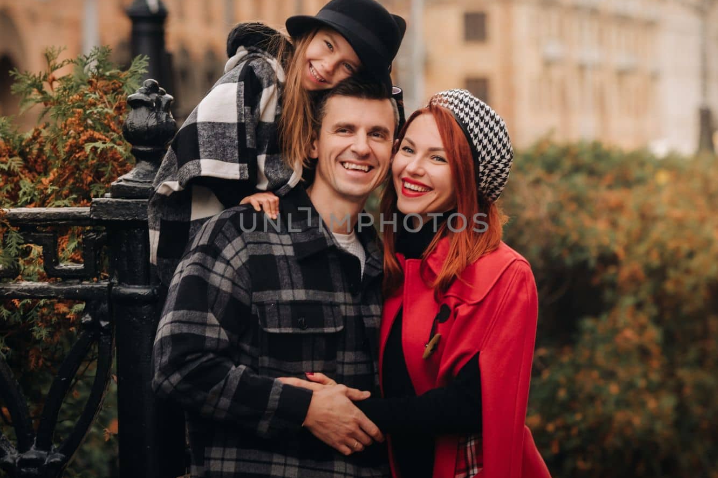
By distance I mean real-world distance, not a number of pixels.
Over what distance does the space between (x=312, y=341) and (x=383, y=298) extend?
339 millimetres

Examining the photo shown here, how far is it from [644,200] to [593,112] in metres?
57.9

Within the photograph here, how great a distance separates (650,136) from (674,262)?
208 feet

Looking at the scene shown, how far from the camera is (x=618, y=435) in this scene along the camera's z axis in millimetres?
6541

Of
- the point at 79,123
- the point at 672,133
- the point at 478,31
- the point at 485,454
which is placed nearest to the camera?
the point at 485,454

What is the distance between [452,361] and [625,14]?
6602 cm

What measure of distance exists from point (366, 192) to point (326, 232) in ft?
0.58

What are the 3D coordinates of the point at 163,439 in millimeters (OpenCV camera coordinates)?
(-616, 633, 3420)

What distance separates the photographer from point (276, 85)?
10.5 feet

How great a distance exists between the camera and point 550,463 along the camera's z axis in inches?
257

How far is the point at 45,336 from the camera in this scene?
357cm

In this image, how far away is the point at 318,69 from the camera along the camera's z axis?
3.14 m

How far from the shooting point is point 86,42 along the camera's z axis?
2909 cm

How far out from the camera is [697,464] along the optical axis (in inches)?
302

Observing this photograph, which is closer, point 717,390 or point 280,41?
point 280,41

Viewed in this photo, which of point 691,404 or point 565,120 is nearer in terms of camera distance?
point 691,404

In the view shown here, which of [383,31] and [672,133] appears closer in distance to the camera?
[383,31]

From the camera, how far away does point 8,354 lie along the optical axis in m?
3.64

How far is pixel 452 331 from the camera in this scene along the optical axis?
10.2 feet

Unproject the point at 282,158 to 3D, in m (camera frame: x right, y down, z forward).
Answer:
(-0.22, -0.24, 3.18)

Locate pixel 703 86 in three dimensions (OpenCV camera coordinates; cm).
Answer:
(609, -270, 1900)

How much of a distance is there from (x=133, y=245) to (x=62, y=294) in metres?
0.27

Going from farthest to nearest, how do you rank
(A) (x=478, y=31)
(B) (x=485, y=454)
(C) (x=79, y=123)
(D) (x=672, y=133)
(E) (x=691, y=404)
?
(D) (x=672, y=133) > (A) (x=478, y=31) > (E) (x=691, y=404) > (C) (x=79, y=123) > (B) (x=485, y=454)
